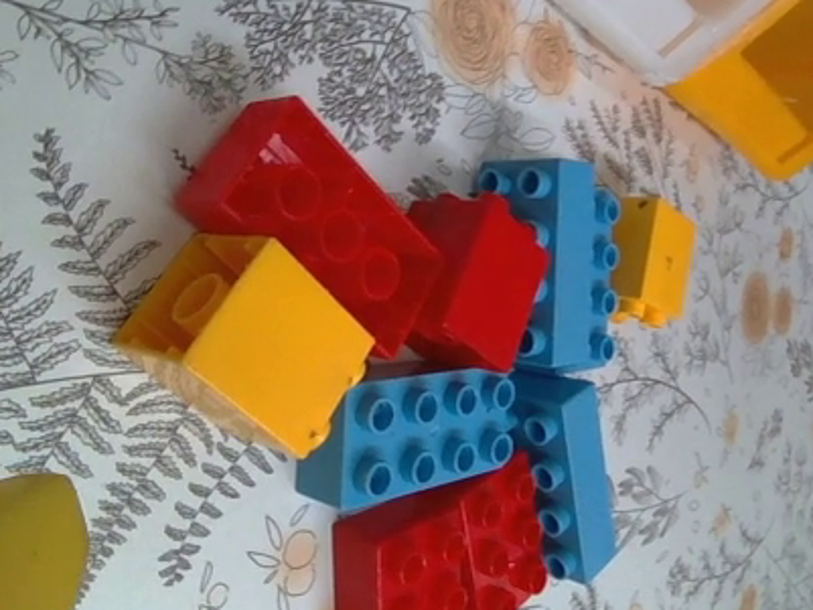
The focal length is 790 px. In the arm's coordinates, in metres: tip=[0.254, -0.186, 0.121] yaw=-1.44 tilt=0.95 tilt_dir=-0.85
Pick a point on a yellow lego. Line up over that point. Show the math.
Yellow lego: pixel (236, 327)
Going straight down, the gripper lands at: (79, 389)
Error right in the picture ~ 0.017 m
Error up in the picture ~ 0.014 m
Picture right, in the arm's axes = (cos(yaw), sin(yaw)) = (cos(-1.44), sin(-1.44)) = (0.130, -0.991)
Picture up, in the arm's axes = (-sin(yaw), cos(yaw)) = (0.991, 0.130)
Move = error right * picture right + error up * picture up = 0.017 * (0.130, -0.991) + 0.014 * (0.991, 0.130) = (0.016, -0.015) m
Goal = tip + move = (0.254, -0.186) + (0.016, -0.015) = (0.270, -0.201) m
Length of the move = sqrt(0.016**2 + (-0.015)**2) = 0.022 m
Lined up already (within 0.02 m)? 0.022 >= 0.02, so no
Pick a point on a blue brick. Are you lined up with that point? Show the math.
Blue brick: pixel (556, 195)
Going straight down, the gripper lands at: (79, 389)
Error right in the picture ~ 0.127 m
Error up in the picture ~ 0.043 m
Picture right, in the arm's axes = (cos(yaw), sin(yaw)) = (cos(-1.44), sin(-1.44)) = (0.130, -0.991)
Picture up, in the arm's axes = (-sin(yaw), cos(yaw)) = (0.991, 0.130)
Move = error right * picture right + error up * picture up = 0.127 * (0.130, -0.991) + 0.043 * (0.991, 0.130) = (0.059, -0.120) m
Goal = tip + move = (0.254, -0.186) + (0.059, -0.120) = (0.313, -0.306) m
Length of the move = sqrt(0.059**2 + (-0.120)**2) = 0.134 m
Lined up (within 0.02 m)? 0.134 >= 0.02, so no
